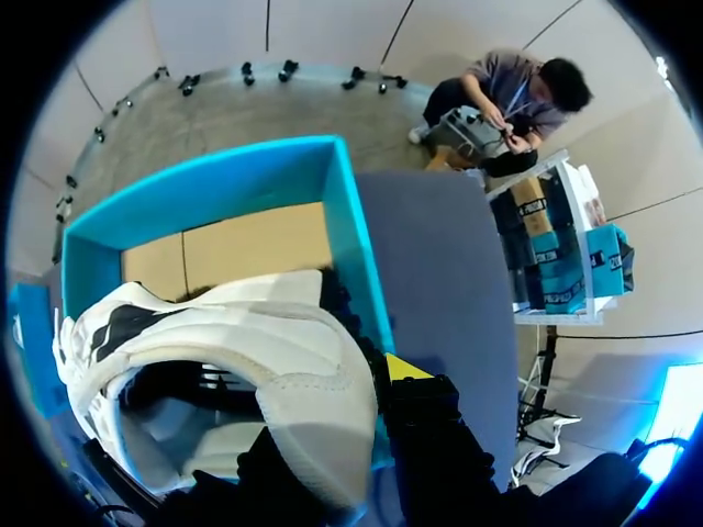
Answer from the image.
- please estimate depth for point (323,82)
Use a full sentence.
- Point (323,82) appears at a camera distance of 123.7 centimetres.
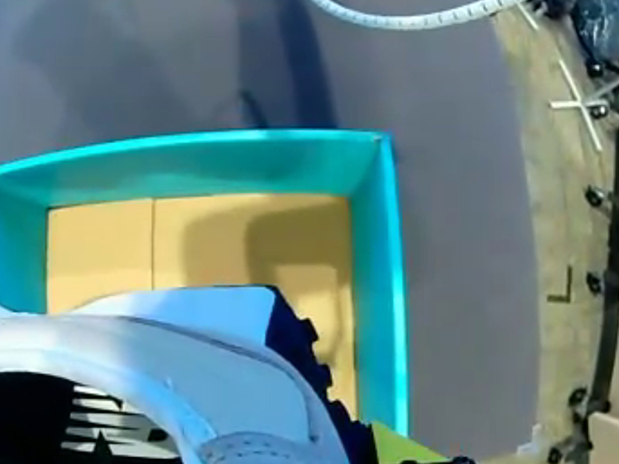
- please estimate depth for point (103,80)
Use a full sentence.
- Point (103,80) appears at a camera distance of 42.0 centimetres.
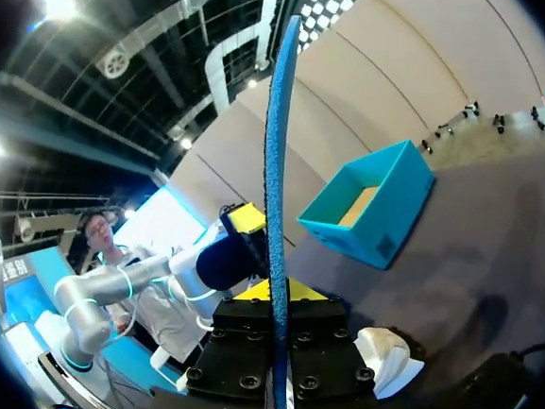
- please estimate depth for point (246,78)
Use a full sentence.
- Point (246,78) appears at a camera distance of 537.6 centimetres.
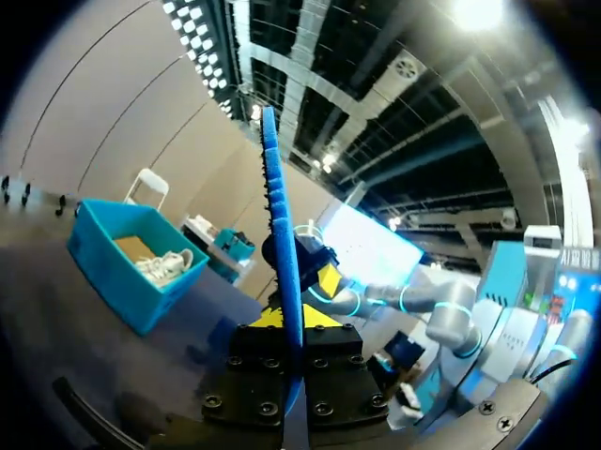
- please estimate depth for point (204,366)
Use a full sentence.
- Point (204,366) appears at a camera distance of 34.3 centimetres.
